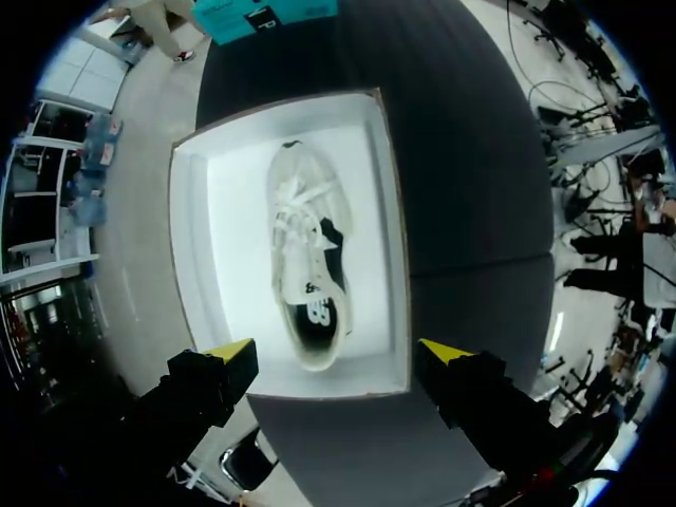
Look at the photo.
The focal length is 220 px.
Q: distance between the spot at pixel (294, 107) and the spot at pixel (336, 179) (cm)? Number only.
11.4
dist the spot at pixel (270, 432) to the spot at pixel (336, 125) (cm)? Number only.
63.9
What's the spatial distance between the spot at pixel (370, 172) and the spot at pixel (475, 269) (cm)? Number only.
23.1
